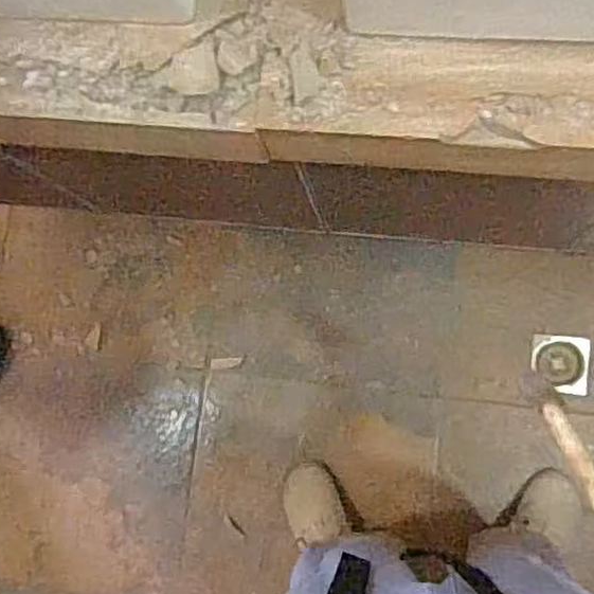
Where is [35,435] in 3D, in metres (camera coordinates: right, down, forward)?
(-0.552, 0.292, 1.439)

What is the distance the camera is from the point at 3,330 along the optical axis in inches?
56.53

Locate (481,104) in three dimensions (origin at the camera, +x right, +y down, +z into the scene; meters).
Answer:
(0.143, -0.150, 0.544)

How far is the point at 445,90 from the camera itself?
0.547 m

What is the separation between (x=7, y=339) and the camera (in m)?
1.438

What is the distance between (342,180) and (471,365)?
1.418ft

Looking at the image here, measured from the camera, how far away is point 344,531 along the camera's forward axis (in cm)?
126.1

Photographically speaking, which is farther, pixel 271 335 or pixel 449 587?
pixel 271 335

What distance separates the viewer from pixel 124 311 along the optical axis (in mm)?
1421

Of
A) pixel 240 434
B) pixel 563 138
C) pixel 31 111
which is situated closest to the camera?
pixel 563 138

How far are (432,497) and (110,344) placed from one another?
0.710 m

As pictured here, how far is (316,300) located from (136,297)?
0.373 m

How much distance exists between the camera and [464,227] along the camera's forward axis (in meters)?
1.310

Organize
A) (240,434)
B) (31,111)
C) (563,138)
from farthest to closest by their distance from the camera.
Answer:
(240,434)
(31,111)
(563,138)

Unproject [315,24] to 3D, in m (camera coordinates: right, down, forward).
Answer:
(0.014, -0.220, 0.564)

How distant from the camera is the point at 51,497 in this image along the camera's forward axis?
144.6 cm

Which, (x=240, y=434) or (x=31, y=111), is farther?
(x=240, y=434)

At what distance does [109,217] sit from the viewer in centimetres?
143.1

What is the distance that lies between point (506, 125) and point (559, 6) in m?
0.092

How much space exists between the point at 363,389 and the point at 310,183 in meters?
0.412

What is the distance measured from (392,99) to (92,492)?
1.167m

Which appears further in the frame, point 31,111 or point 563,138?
point 31,111

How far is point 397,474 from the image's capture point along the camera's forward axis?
4.336ft
